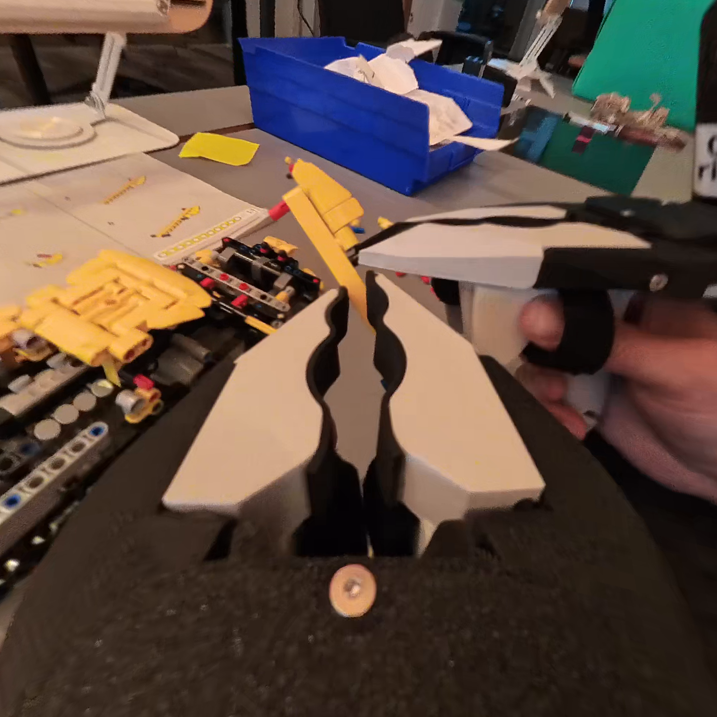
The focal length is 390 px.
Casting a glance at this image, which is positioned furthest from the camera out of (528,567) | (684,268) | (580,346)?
(580,346)

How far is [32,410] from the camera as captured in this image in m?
0.165

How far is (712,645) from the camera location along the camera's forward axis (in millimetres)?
165

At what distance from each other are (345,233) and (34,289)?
0.226 m

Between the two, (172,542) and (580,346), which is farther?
(580,346)

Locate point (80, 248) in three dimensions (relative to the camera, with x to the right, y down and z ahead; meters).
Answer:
(-0.211, -0.085, 0.290)

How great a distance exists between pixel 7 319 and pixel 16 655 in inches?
7.52

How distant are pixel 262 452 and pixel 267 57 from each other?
0.534 meters

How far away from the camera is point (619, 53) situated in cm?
93.9

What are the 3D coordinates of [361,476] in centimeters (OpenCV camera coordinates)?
(0.2, 6.0, 21.2)

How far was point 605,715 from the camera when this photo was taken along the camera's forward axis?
44 mm

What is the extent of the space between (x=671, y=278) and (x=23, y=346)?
0.264m

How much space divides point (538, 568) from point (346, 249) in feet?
0.392

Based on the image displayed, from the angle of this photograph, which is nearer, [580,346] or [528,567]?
[528,567]

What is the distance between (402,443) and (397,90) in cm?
58.1

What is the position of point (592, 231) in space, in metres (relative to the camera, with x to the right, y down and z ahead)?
(0.088, -0.049, 0.141)

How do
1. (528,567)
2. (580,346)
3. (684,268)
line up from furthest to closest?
1. (580,346)
2. (684,268)
3. (528,567)

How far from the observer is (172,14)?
0.353 meters

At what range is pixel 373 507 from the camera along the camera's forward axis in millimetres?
198

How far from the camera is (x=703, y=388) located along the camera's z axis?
14.6cm

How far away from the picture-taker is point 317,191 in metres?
0.143

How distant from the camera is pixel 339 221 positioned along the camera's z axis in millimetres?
146

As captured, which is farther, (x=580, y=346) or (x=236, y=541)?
(x=580, y=346)
